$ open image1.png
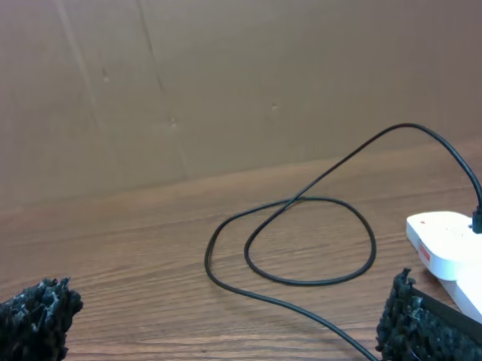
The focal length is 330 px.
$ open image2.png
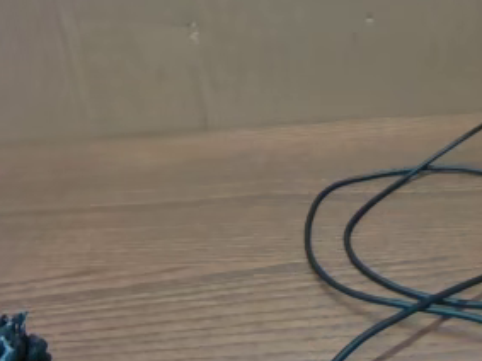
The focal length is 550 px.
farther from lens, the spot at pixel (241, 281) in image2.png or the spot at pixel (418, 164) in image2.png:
spot at pixel (418, 164) in image2.png
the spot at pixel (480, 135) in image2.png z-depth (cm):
54.1
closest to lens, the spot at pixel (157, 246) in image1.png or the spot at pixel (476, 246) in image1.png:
spot at pixel (476, 246) in image1.png
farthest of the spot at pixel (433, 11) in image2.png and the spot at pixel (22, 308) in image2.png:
spot at pixel (433, 11) in image2.png
